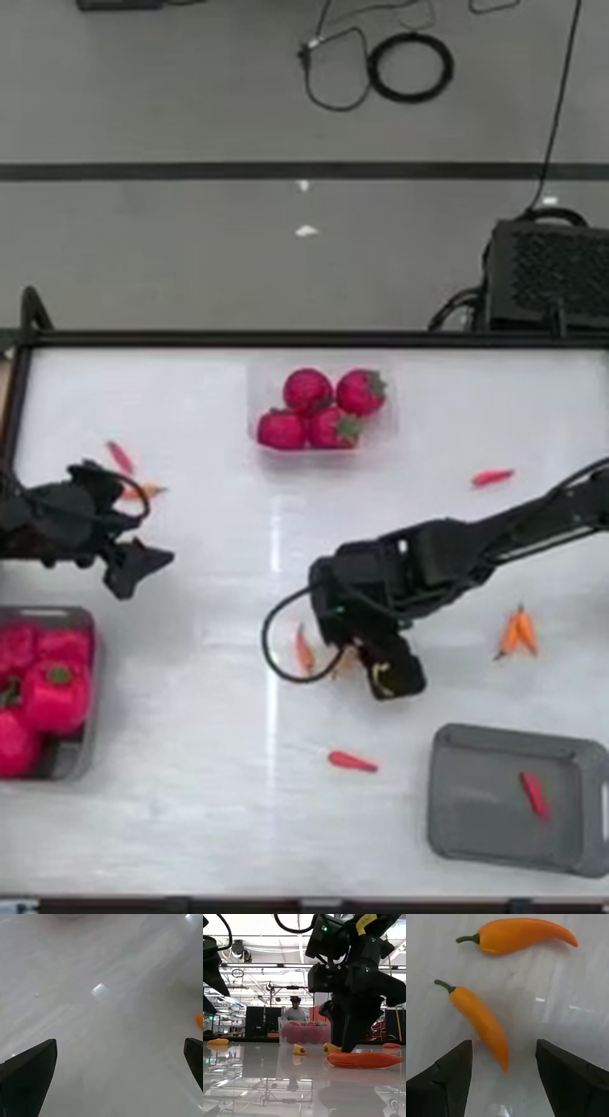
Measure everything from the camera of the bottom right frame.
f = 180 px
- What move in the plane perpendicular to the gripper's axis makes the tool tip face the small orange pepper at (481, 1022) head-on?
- left 1.4 centimeters, up 1.7 centimeters
